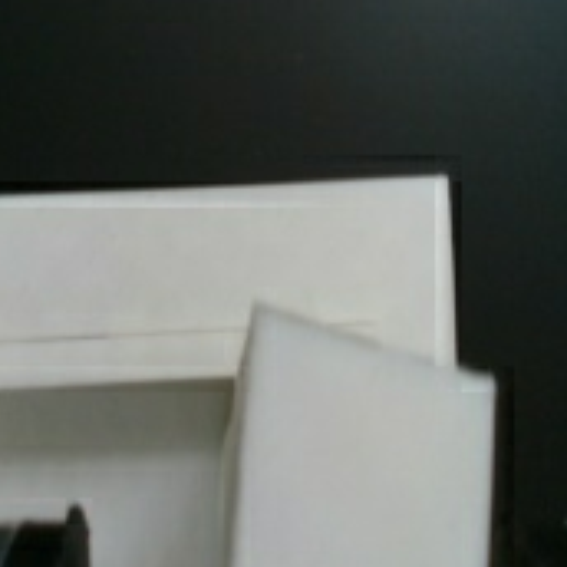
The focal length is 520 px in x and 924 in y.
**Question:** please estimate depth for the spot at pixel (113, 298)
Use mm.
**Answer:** 125

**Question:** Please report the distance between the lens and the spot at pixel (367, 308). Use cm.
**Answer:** 13.3

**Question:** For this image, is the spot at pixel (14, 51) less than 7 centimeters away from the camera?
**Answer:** No

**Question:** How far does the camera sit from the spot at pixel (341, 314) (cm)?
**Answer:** 13.2

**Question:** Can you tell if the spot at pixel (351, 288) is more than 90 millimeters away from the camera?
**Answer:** Yes

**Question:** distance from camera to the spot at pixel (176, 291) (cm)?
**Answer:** 12.7

